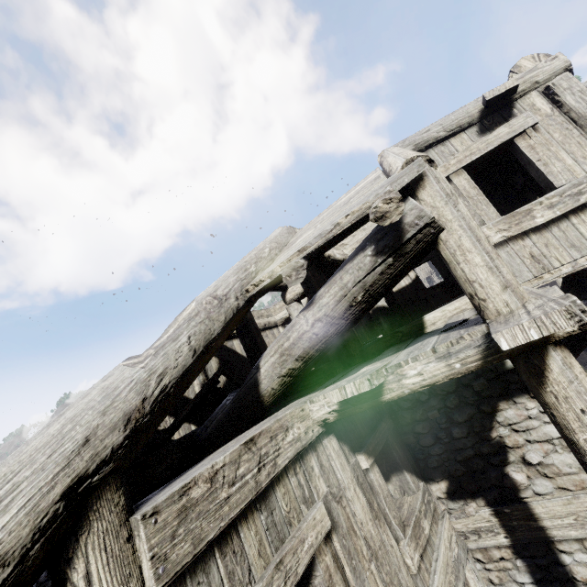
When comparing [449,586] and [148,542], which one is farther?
[449,586]

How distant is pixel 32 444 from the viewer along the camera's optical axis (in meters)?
1.65

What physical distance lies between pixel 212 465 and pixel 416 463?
4.16 metres

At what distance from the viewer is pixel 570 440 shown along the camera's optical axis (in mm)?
2389

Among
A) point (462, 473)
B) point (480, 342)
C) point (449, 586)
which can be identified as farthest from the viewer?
point (462, 473)

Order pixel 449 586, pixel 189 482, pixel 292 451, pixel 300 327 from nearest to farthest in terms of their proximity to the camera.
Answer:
1. pixel 189 482
2. pixel 292 451
3. pixel 300 327
4. pixel 449 586

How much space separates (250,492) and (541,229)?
5003mm

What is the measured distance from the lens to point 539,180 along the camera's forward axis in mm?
4395

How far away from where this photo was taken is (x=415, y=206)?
9.09 ft

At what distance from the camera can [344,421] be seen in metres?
4.06

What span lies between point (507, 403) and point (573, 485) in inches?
48.2

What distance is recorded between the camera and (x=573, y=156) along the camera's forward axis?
4.01m

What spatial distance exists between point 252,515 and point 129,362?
62.5 inches

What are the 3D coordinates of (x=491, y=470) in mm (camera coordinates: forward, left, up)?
(4461, -3004, -2684)

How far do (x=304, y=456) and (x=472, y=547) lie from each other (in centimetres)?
370

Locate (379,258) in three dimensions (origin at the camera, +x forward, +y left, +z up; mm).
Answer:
(2951, -862, 355)

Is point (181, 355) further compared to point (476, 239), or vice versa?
point (476, 239)

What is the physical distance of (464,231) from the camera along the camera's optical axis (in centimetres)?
270

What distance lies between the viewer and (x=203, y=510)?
2.03 metres

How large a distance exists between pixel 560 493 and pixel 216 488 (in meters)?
4.83

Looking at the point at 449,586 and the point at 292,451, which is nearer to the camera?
the point at 292,451

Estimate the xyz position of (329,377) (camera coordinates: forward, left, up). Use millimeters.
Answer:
(5766, -712, -1649)

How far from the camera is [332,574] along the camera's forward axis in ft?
8.64
